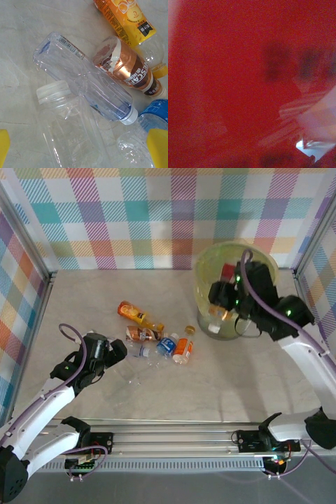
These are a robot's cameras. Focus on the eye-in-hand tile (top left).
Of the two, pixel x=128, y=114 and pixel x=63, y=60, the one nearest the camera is pixel x=63, y=60.
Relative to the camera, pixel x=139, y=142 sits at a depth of 26.7 cm.
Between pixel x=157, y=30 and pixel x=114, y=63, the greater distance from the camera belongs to pixel x=157, y=30.
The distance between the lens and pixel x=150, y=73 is 24.2 cm.
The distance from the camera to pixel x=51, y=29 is 23.1 cm.
